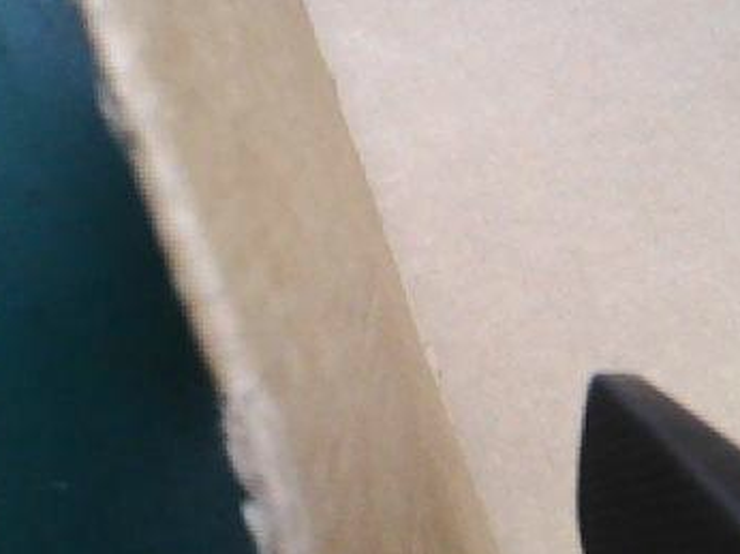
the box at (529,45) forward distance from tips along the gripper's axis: 76 millimeters
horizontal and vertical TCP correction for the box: 43 millimeters to the right / 29 millimeters up
